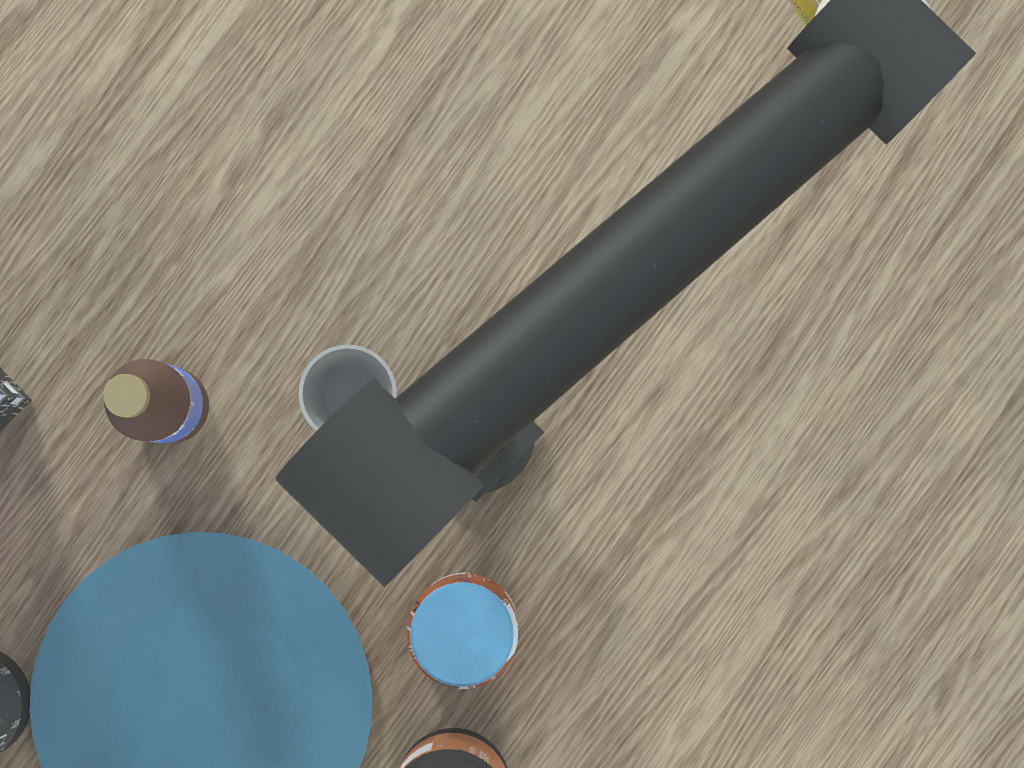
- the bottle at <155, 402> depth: 1.76m.
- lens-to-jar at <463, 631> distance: 1.81m.
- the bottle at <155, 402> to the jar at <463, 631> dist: 0.28m.
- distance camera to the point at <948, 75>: 1.36m.
